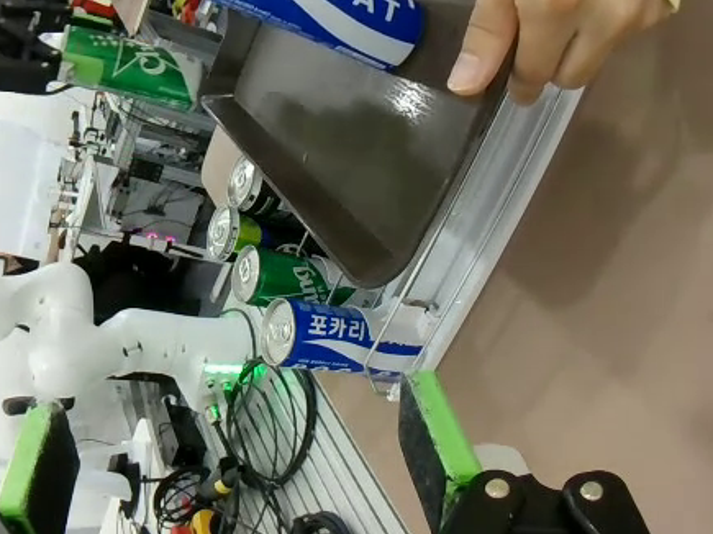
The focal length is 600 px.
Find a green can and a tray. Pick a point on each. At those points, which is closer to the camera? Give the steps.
Green can: pixel (267, 276), depth ≈ 49.6 cm
Tray: pixel (363, 148), depth ≈ 38.4 cm
Comparison: 38.4 < 49.6
Answer: tray
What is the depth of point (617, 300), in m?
0.351
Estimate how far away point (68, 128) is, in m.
3.414
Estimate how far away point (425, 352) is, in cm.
48.5
